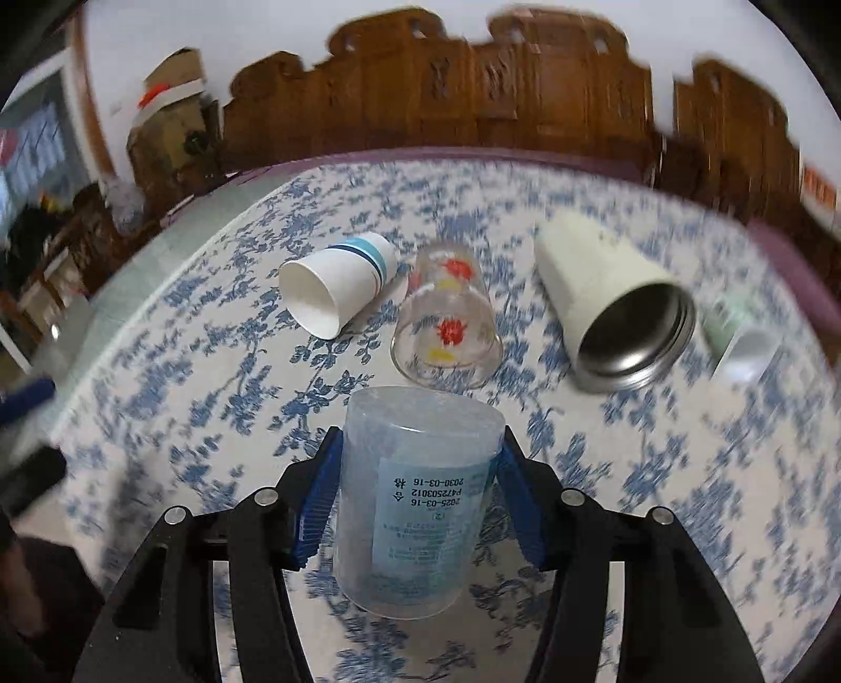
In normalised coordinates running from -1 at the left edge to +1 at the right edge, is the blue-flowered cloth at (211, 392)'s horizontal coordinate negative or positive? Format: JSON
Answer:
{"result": "negative"}
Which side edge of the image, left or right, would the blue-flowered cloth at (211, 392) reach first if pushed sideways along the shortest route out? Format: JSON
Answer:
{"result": "left"}
